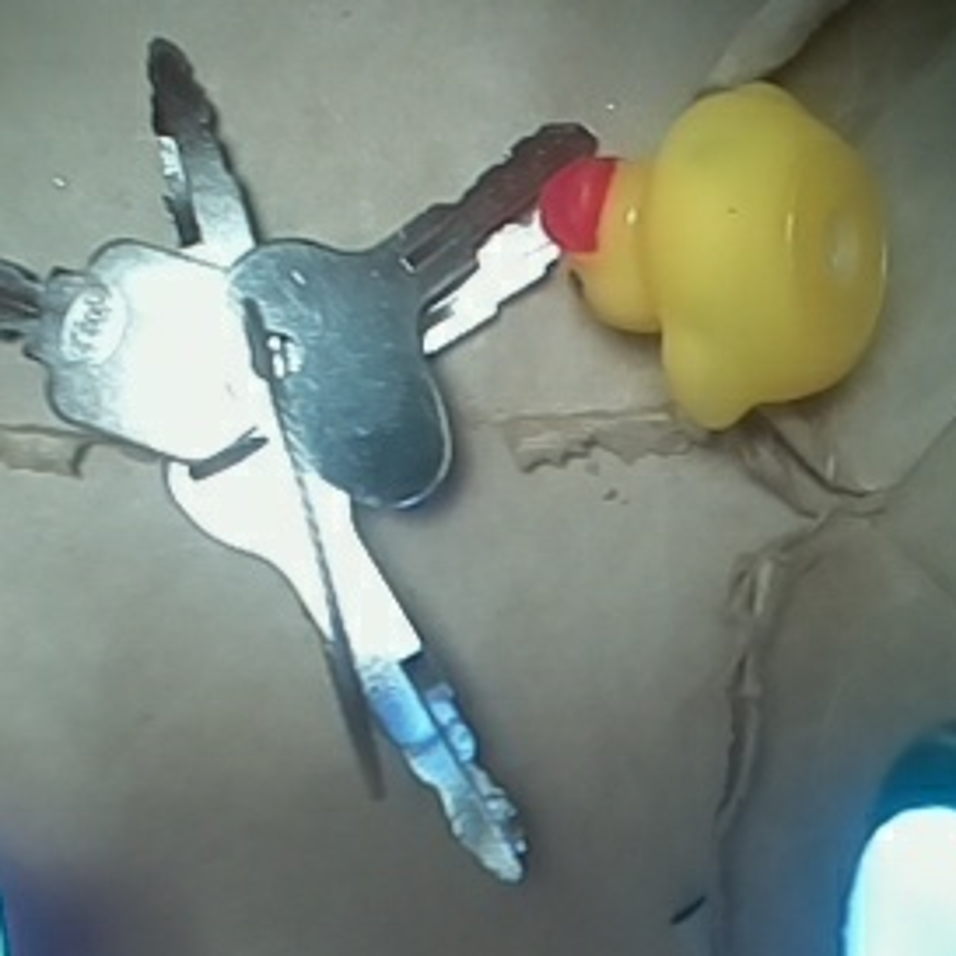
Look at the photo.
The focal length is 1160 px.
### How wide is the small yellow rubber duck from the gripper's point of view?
2.9 cm

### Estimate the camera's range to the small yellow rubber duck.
10.7 cm

